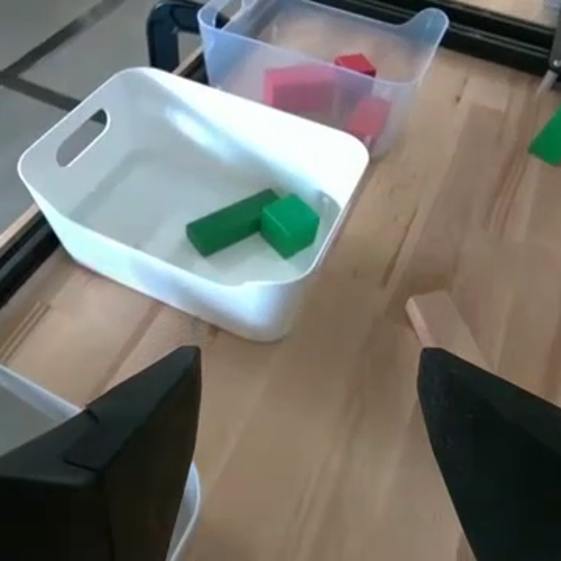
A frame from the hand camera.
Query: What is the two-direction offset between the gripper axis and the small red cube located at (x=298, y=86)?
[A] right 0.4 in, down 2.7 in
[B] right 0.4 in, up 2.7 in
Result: [B] right 0.4 in, up 2.7 in
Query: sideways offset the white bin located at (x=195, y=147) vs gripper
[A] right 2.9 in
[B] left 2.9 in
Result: [B] left 2.9 in
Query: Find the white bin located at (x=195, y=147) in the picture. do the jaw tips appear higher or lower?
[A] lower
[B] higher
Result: [A] lower
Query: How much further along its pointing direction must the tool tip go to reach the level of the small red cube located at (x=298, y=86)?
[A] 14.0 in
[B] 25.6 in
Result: [A] 14.0 in
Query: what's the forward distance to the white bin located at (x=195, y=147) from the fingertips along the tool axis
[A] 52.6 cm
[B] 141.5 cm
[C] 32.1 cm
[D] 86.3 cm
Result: [C] 32.1 cm
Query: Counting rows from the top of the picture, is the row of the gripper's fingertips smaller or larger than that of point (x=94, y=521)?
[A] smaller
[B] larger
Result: [A] smaller
